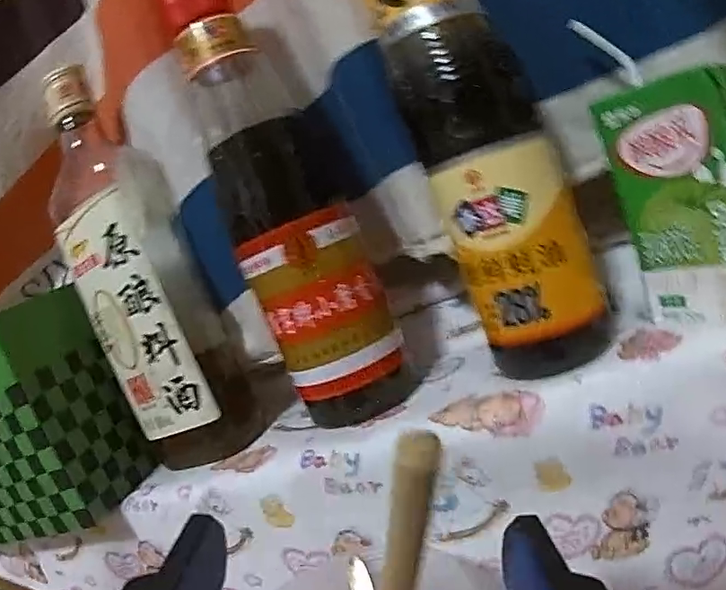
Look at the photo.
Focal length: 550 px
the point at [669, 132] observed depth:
7.6 inches.
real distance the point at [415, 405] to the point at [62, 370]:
7.9 inches.
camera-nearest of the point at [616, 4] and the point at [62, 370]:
The point at [616, 4].
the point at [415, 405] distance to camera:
10.0 inches.
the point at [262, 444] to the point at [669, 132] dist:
9.8 inches.
